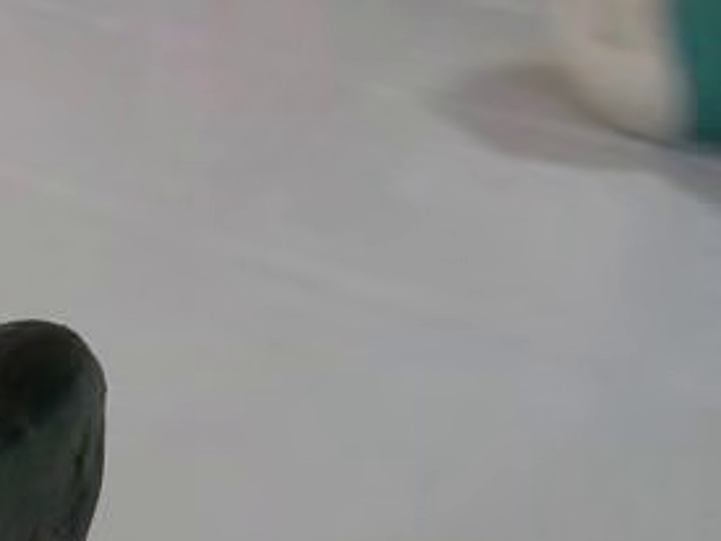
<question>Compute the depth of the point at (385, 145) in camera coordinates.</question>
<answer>29.7 cm</answer>
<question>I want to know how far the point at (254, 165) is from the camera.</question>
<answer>28.1 cm</answer>
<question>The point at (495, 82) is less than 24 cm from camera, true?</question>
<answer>nope</answer>
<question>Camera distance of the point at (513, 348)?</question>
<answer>21.5 cm</answer>
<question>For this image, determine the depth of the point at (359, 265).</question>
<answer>24.0 cm</answer>
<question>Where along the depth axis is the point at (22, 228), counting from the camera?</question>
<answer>24.6 cm</answer>
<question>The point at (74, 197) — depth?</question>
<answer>26.0 cm</answer>
